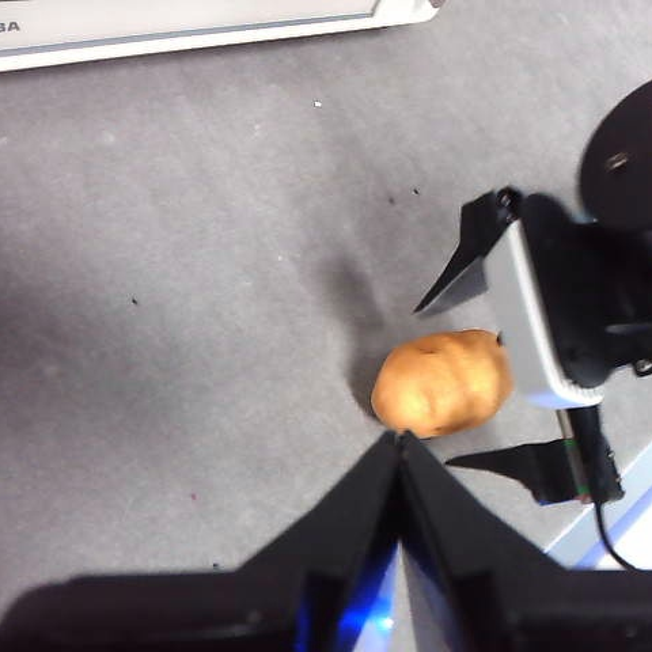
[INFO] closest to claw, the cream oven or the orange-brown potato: The orange-brown potato.
